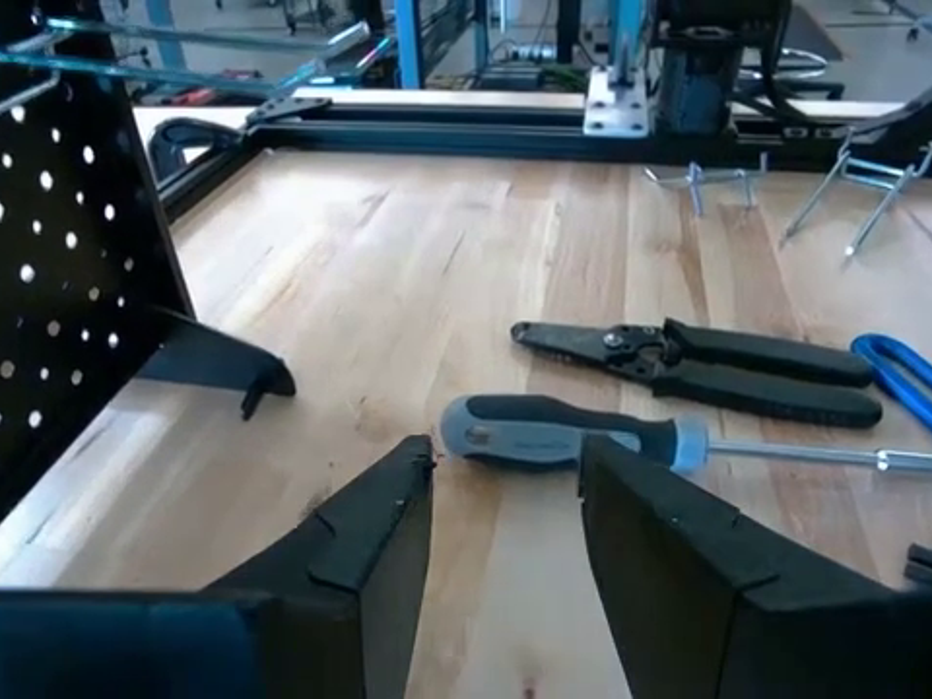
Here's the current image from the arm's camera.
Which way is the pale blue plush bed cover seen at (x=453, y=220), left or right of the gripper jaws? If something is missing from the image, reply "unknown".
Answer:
unknown
Is the grey-handled screwdriver seen at (x=562, y=433) less than 0.27 m from where the fingers end? If something is missing from the image, reply "unknown".
Answer:
Yep.
